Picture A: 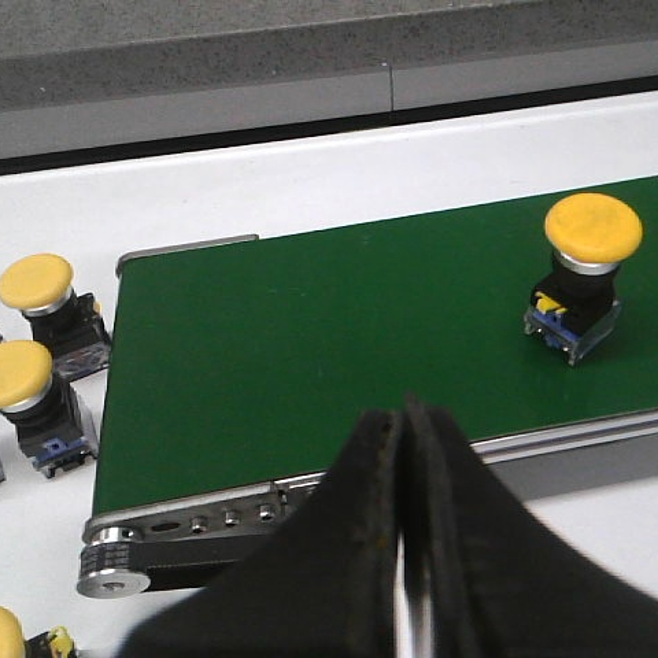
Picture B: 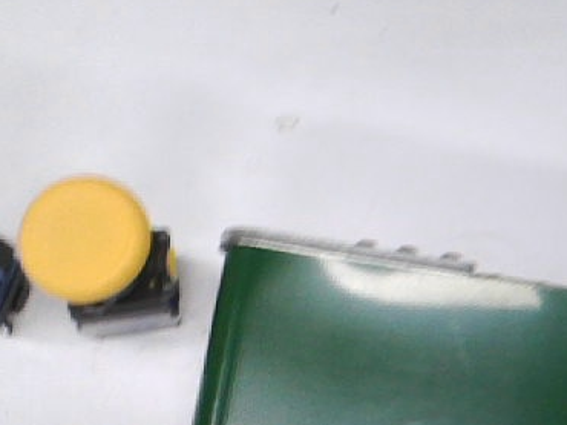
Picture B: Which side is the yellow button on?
left
